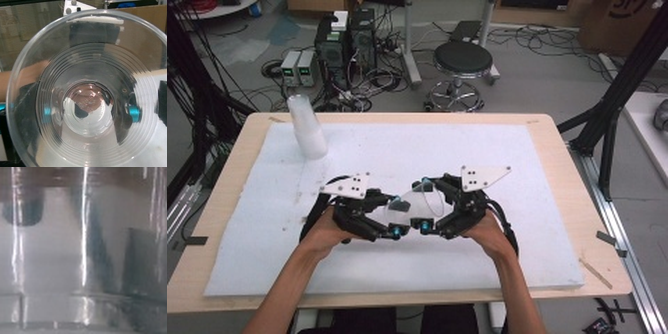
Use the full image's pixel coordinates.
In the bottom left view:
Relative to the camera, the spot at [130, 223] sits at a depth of 83 millimeters.
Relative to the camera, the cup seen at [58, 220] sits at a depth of 79 millimeters.
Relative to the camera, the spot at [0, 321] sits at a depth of 73 millimeters.
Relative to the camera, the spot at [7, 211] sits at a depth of 78 millimeters.
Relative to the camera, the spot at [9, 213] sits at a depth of 77 millimeters.
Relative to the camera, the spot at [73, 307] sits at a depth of 76 millimeters.
